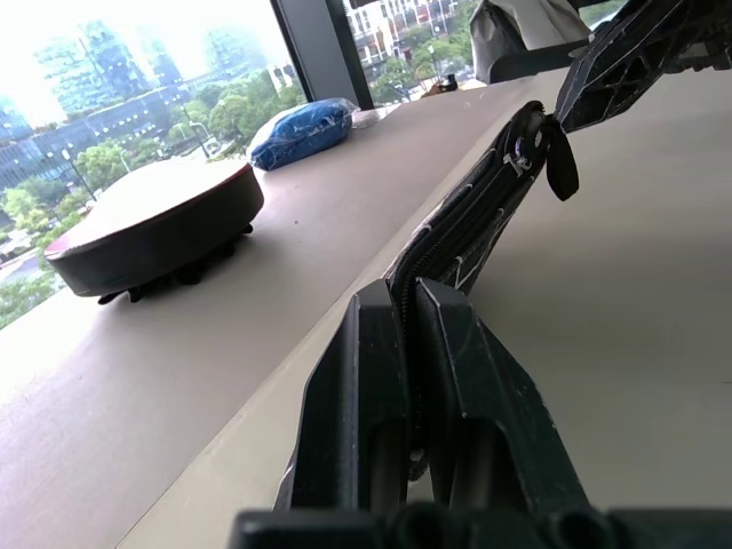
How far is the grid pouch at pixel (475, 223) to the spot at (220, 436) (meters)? 0.163
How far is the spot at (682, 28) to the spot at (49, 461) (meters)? 0.358
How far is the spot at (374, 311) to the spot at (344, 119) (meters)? 0.592
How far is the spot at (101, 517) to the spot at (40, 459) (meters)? 0.081
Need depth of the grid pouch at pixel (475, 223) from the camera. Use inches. 5.4
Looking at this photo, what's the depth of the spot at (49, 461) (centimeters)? 24.7
